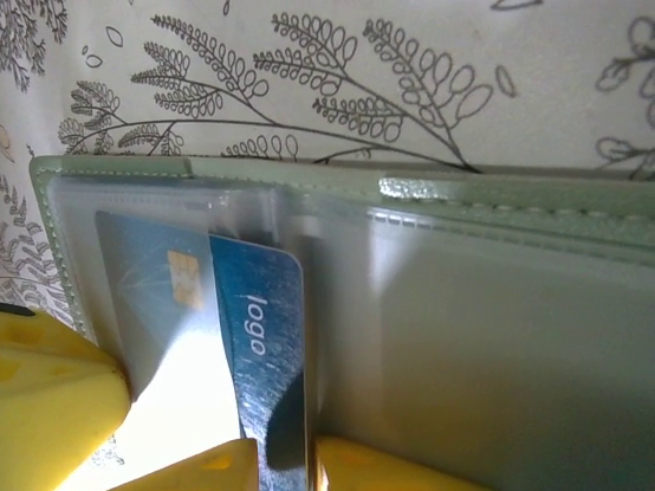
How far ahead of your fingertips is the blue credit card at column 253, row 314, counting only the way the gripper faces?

0.6 cm

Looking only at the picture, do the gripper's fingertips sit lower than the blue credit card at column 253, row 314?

Yes

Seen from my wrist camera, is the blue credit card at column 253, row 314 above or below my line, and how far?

Up by 3.0 cm

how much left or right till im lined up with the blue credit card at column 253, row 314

Left by 0.6 cm

